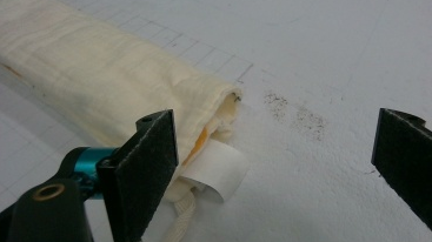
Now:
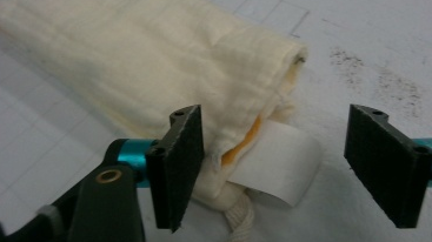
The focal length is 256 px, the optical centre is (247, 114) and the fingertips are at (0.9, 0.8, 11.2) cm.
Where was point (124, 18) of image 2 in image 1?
[111, 67]
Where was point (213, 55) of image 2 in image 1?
[173, 92]
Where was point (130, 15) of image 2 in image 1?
[115, 65]
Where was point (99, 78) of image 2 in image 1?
[88, 105]
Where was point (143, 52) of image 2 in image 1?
[123, 90]
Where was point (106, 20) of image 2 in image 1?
[98, 68]
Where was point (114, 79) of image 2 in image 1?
[98, 105]
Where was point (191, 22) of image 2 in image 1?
[160, 71]
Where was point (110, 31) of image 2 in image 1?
[99, 75]
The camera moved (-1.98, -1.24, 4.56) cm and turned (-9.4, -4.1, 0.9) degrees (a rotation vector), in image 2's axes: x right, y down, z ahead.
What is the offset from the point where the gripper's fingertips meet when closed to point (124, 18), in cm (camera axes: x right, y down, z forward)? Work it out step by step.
Match in image 1: (111, 67)
Lens distortion: small
With the camera's turn undone = (111, 67) rotated by (9.4, 4.1, -0.9) degrees = (127, 26)
Shift in y = 26 − 18 = 8 px, too small to triangulate
Estimated depth ≈ 13.6 cm
Right of the camera = (x − centre x) × depth ÷ focal length = (124 − 247) × 13.6 ÷ 256 = -6.5 cm
Down from the camera = (y − centre y) × depth ÷ focal length = (18 − 114) × 13.6 ÷ 256 = -5.1 cm
Offset = (right, down, depth) − fingertips = (-6.5, -5.1, 13.6) − (0.9, 0.8, 11.2) = (-7.4, -5.9, 2.4) cm
Between the fingers? no
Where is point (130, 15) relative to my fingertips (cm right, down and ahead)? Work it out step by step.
Match in image 1: (115, 65)
Lens distortion: small
With the camera's turn undone = (115, 65) rotated by (9.4, 4.1, -0.9) degrees = (131, 24)
Shift in y = 24 − 15 = 9 px, too small to triangulate
Estimated depth ≈ 13.6 cm
Right of the camera = (x − centre x) × depth ÷ focal length = (130 − 247) × 13.6 ÷ 256 = -6.2 cm
Down from the camera = (y − centre y) × depth ÷ focal length = (15 − 114) × 13.6 ÷ 256 = -5.3 cm
Offset = (right, down, depth) − fingertips = (-6.2, -5.3, 13.6) − (0.9, 0.8, 11.2) = (-7.1, -6.1, 2.4) cm
Between the fingers? no
